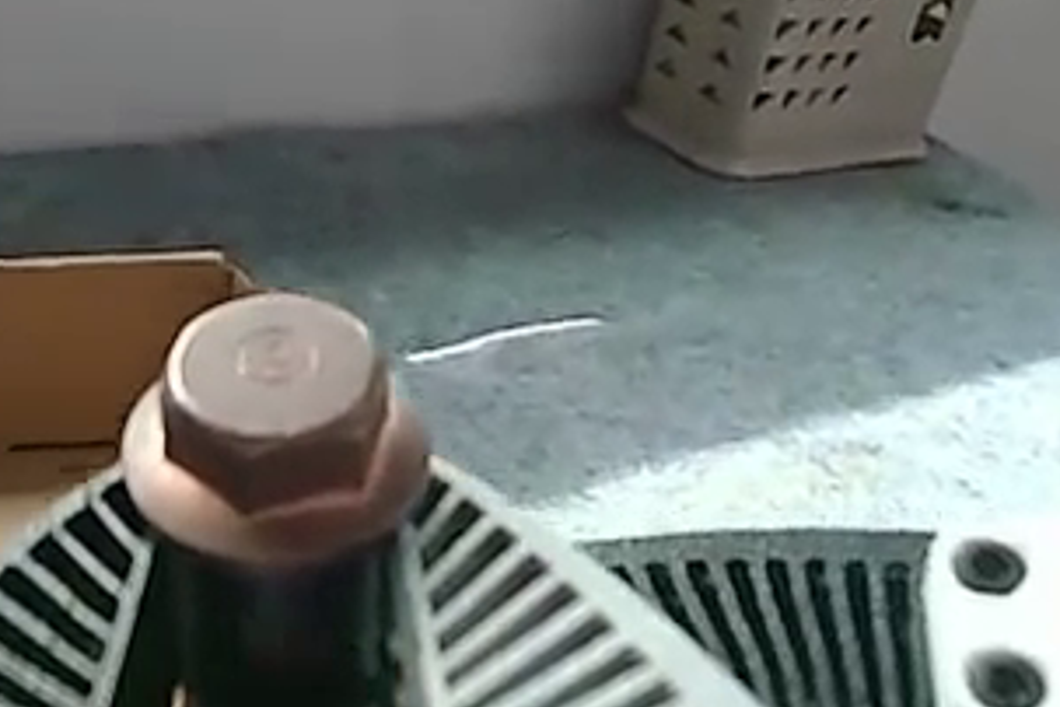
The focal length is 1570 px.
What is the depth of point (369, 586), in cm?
10.8
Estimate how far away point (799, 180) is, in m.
0.652
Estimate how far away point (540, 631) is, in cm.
9.5
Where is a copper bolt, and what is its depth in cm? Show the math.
Pixel: (274, 449)
Edges: (140, 508), (385, 374)
Size in pixels = √((385 - 140)² + (508 - 374)²) = 279 px
True size ≈ 2.0 cm
Depth = focal length × true size / size in pixels = 1570 × 2.0 / 279 = 11.3 cm
